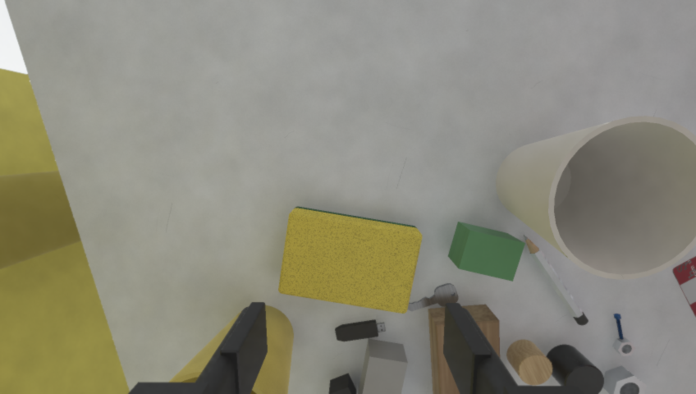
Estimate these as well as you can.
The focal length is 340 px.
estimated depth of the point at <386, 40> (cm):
26
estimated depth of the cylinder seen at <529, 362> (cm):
28
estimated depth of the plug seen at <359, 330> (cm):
29
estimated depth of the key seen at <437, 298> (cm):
29
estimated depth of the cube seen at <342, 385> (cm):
29
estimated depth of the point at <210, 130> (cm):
27
